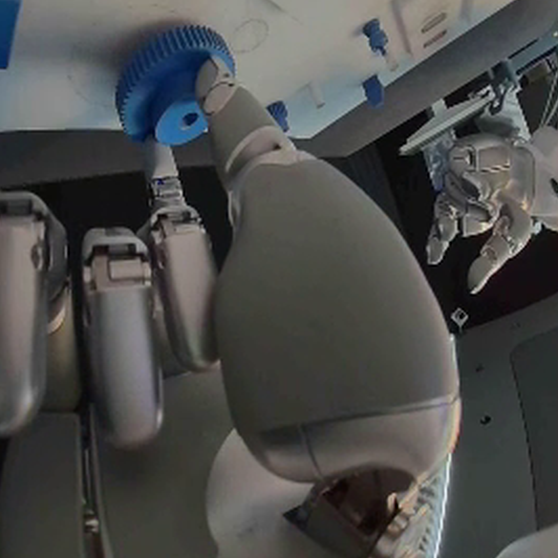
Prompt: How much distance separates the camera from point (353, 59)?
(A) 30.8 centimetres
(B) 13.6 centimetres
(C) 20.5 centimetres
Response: C

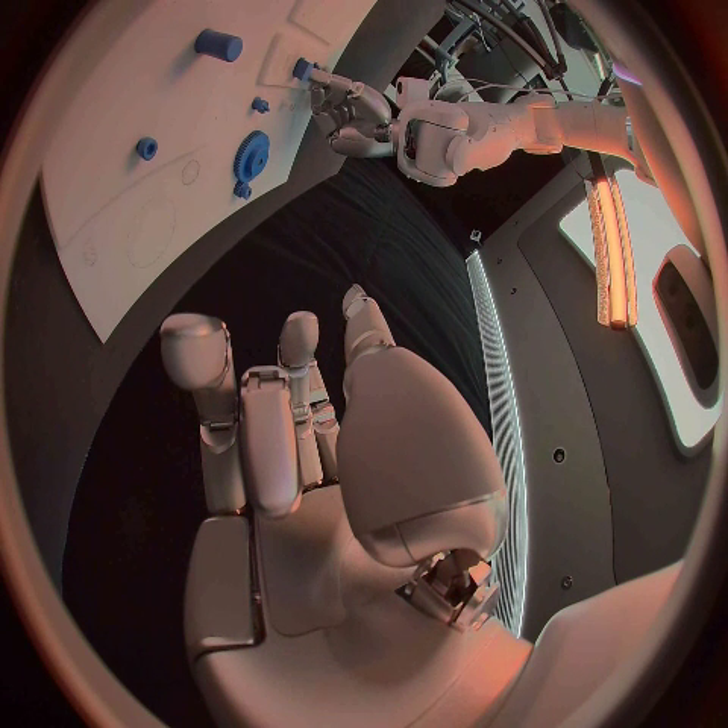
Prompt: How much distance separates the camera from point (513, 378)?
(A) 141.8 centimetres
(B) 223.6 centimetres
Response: A

